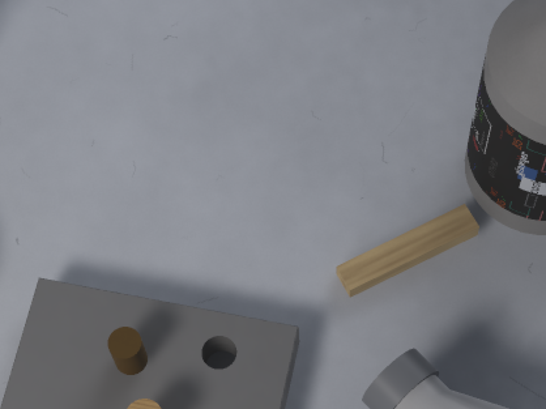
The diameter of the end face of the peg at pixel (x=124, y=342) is 14 mm.
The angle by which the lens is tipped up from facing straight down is 25 deg.
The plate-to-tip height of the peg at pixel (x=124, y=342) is 21 mm.
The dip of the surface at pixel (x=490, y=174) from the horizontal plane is 90 deg.
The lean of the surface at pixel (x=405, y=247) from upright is 90 deg.
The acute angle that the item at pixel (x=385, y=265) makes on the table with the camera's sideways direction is 27 deg.
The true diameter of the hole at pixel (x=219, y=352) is 15 mm.
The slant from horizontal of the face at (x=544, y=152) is 90 deg.
